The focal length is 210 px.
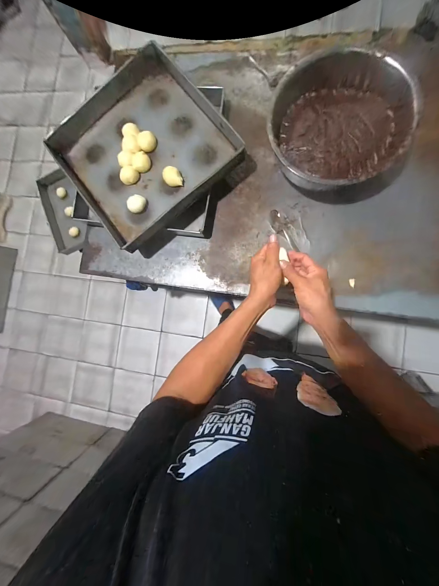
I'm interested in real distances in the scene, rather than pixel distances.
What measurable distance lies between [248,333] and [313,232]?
44.1cm

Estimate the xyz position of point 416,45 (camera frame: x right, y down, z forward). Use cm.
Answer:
(101.0, -126.8, 107.8)

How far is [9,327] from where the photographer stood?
1722mm

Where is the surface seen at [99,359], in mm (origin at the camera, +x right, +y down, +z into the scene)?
(-903, 502, 1580)

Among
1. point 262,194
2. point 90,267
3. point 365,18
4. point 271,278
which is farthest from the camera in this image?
point 365,18

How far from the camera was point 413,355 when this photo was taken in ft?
4.877

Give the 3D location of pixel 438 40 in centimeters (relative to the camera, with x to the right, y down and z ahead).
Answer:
(105.0, -120.9, 100.8)

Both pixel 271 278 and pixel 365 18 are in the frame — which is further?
pixel 365 18

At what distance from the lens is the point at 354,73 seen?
57.8 cm

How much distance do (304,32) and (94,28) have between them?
1554mm

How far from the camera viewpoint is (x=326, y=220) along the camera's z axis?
646mm

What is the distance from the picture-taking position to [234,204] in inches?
27.07

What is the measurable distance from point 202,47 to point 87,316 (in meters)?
2.192

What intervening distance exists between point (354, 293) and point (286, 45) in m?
1.915

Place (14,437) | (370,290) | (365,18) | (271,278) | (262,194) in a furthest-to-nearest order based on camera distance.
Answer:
(365,18) → (14,437) → (262,194) → (370,290) → (271,278)

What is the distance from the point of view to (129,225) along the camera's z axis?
67.5cm

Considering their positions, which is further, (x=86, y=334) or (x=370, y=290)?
(x=86, y=334)

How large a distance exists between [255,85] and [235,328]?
32.39 inches

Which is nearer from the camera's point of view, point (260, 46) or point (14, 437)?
point (14, 437)

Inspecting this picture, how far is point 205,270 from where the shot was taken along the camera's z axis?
2.240 feet

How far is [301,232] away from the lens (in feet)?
2.152

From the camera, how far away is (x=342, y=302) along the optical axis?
2.097 feet

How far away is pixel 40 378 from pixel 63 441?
0.491 meters
